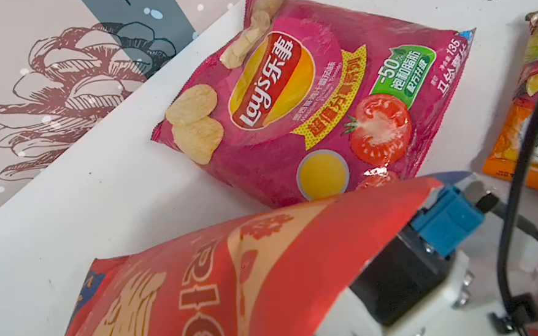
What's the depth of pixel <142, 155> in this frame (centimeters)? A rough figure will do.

around 47 cm

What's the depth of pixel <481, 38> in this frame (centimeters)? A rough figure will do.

around 40 cm

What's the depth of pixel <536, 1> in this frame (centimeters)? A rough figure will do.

around 40 cm

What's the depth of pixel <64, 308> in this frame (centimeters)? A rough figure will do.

around 41 cm

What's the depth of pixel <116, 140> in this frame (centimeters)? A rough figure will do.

around 50 cm

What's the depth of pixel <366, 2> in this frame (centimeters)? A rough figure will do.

around 47 cm

